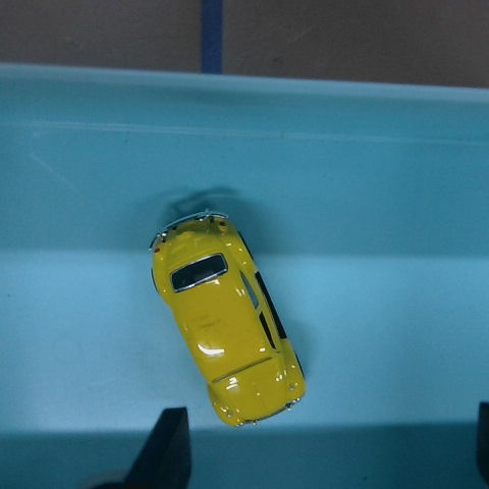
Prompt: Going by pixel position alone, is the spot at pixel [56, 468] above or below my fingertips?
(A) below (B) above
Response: A

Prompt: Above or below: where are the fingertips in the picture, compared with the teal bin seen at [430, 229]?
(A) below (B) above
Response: A

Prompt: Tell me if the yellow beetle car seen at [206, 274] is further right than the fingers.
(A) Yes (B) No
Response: B

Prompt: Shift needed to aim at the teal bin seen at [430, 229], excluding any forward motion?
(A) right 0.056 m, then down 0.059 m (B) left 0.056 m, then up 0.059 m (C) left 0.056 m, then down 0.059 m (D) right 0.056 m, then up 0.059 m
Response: D

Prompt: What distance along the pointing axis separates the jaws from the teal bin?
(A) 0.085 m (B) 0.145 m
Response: A

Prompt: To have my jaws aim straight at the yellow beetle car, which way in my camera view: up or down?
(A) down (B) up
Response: B

